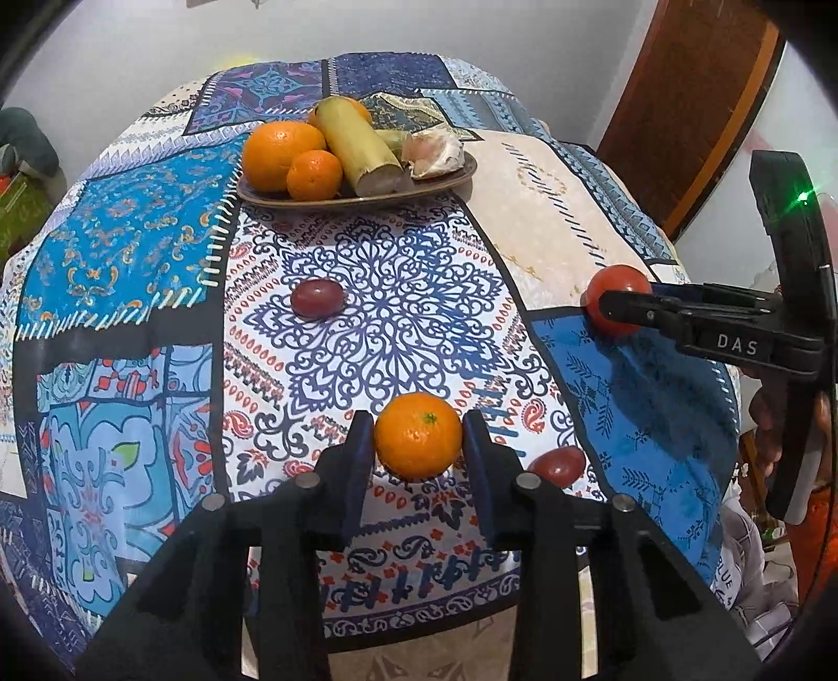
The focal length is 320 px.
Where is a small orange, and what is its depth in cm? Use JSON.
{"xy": [417, 429], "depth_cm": 10.7}
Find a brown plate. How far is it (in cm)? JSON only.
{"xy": [432, 187], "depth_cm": 18.2}
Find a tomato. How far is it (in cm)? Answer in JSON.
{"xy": [618, 277], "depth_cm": 17.2}
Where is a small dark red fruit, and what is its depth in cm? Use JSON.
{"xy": [563, 467], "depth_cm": 12.0}
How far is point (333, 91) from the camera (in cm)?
37.5
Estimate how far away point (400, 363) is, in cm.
15.4
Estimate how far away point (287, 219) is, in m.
0.203
